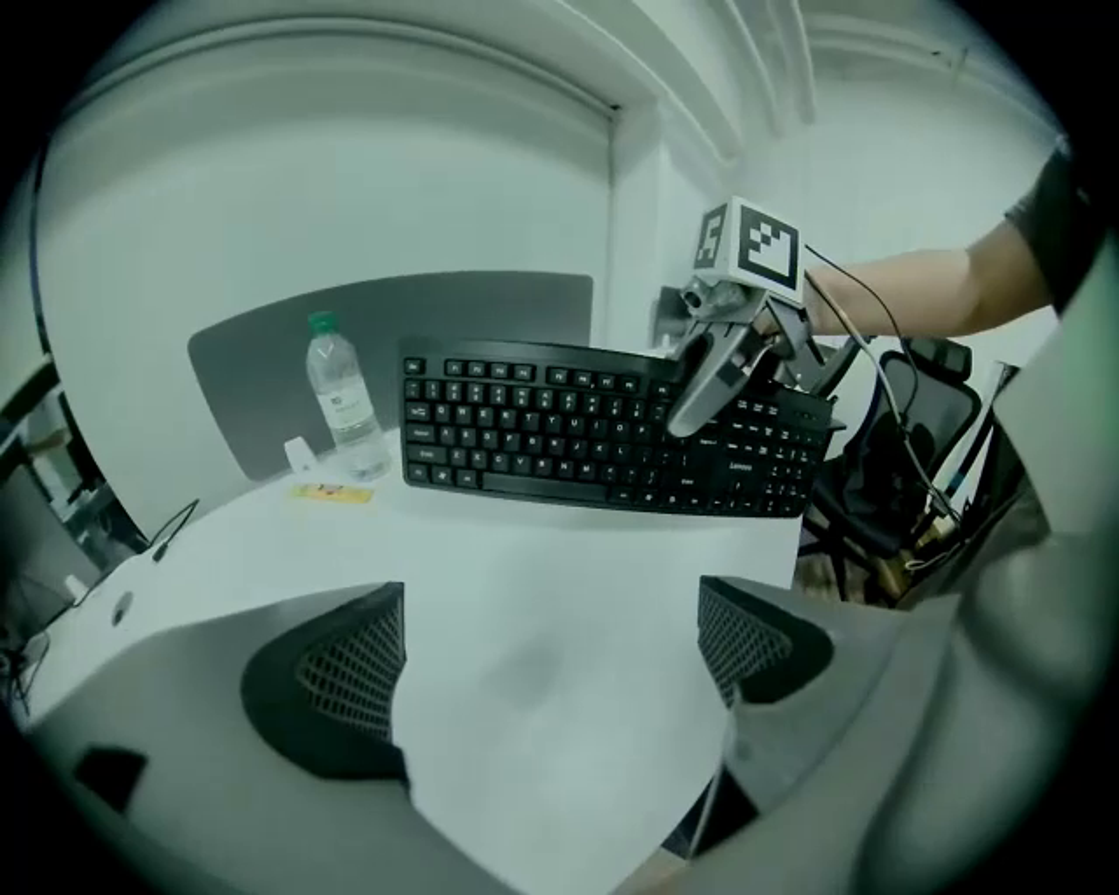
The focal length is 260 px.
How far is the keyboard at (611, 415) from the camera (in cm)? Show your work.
True span ≈ 13.4 cm
Edge pixels: (602, 508), (618, 353)
Span in pixels = √((618 - 602)² + (508 - 353)²) = 156 px
Depth = focal length × true span / span in pixels = 260 × 13.4 / 156 = 22.3 cm
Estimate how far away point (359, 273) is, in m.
0.449
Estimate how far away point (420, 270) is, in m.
0.545
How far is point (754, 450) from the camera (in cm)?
21.6
